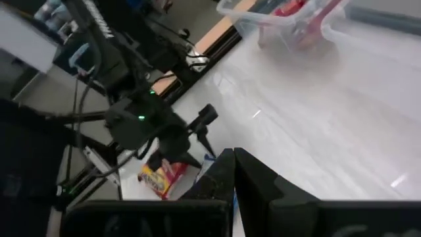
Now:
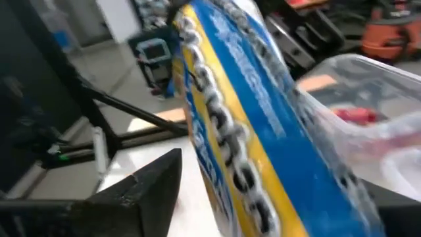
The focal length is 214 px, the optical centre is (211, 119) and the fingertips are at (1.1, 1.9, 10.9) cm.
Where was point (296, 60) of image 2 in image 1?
out of view
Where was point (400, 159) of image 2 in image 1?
[330, 20]
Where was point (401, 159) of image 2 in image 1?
[331, 19]
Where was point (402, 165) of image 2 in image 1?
[334, 23]
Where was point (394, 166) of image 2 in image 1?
[328, 27]
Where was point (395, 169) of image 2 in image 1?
[329, 28]
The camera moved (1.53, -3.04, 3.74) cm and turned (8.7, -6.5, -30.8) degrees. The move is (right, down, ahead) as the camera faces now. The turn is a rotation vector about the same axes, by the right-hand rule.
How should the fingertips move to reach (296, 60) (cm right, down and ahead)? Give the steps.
Match in image 1: out of view, so can't triangulate
Estimated depth ~ 18.3 cm
Right of the camera = (x - centre x) * depth / focal length = (296 - 211) * 18.3 / 214 = 7.3 cm
Down from the camera = (y - centre y) * depth / focal length = (60 - 119) * 18.3 / 214 = -5.0 cm
Offset = (right, down, depth) - fingertips = (7.3, -5.0, 18.3) - (1.1, 1.9, 10.9) = (6.2, -6.9, 7.4) cm
Between the fingers? no
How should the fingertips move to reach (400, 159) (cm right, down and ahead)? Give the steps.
Match in image 1: (330, 20)
Lens distortion: small
Corrected for the turn = (330, 20) rotated by (-8.7, 6.5, 30.8) degrees = (386, 132)
Parallax in y = 132 - 159 = -27 px
Pixels from centre = 132 - 119 = 13 px
Depth = (focal length * move down - pixels from centre * move ahead) / parallax = (214 * (-3.04) - 13 * 3.74) / (-27) = (-650.56 - 48.62) / (-27) = -699.18 / (-27) = 25.9 cm
Right of the camera ~ 23.3 cm
Down from the camera ~ 4.9 cm
Offset = (right, down, depth) - fingertips = (23.3, 4.9, 25.9) - (1.1, 1.9, 10.9) = (22.2, 3.0, 15.0) cm
Between the fingers? no
